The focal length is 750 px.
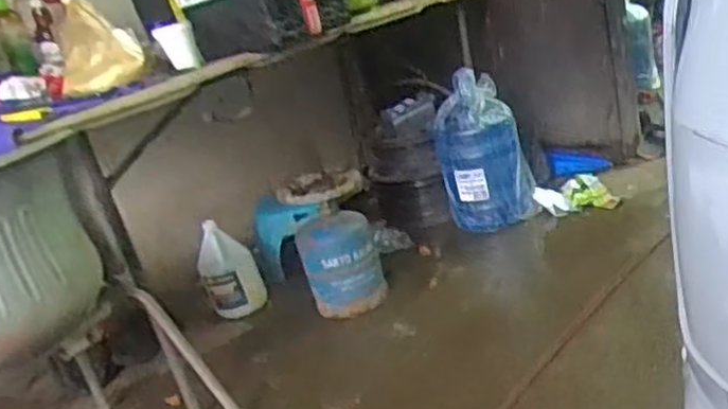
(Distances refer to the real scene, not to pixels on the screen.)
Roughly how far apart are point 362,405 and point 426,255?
87.6 centimetres

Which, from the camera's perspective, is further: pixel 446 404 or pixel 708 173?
pixel 446 404

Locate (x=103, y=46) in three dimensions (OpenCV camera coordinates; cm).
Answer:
(-48.8, -30.3, 174.1)

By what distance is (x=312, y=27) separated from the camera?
1.859 m

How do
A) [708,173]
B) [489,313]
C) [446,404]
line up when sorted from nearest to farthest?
[708,173] → [446,404] → [489,313]

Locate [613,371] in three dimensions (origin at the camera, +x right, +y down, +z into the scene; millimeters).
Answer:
(516, 348, 1485)

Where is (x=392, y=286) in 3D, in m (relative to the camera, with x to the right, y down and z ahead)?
(0.091, 0.240, 2.223)

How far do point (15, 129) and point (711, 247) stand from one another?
1.211 metres

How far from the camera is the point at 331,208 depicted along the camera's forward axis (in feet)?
6.972

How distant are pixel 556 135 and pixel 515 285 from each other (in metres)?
0.926

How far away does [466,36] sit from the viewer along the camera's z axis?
260.0 cm

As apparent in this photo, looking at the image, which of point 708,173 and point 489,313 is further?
point 489,313

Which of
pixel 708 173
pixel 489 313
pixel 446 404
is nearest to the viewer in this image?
pixel 708 173

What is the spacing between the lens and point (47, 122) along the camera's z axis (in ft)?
4.746

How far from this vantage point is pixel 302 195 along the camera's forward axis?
205.1cm

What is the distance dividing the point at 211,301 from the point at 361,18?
0.872m

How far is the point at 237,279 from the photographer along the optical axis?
2.257 metres

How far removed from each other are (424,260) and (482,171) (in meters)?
0.336

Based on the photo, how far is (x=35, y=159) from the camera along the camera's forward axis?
1.354 metres

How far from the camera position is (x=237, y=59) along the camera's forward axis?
1.778 metres

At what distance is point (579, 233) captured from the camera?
2.260 meters

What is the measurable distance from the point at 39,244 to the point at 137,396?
66.5 centimetres
